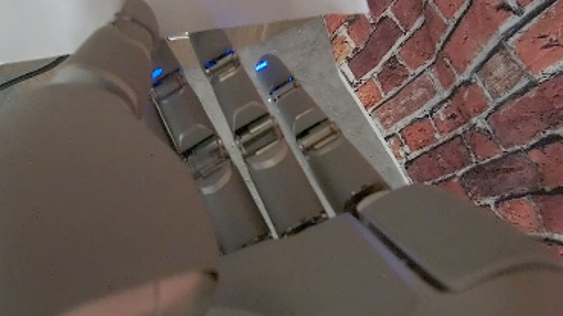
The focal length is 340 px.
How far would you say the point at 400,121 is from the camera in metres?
0.83

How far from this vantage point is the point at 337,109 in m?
0.89

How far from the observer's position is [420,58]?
73.4 cm

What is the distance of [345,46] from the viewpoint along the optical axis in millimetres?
884

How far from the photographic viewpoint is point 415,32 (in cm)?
72.2

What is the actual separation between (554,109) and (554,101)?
0.01 m

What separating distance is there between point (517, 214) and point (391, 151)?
0.30 metres

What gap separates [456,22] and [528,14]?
0.398 ft

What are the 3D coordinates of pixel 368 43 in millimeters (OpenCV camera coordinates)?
(195, -245, 829)

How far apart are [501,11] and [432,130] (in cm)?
30.9

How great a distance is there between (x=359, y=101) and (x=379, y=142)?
10.9cm

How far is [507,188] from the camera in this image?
0.63 metres

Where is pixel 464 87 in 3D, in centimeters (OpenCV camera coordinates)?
(30.7, -11.0, 63.5)

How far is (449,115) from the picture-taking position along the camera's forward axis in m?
0.72

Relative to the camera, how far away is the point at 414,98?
780mm

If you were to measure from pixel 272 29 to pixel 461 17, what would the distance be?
42.2cm

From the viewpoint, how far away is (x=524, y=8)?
465mm

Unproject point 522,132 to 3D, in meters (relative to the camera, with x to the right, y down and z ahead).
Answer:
(0.346, -0.034, 0.554)
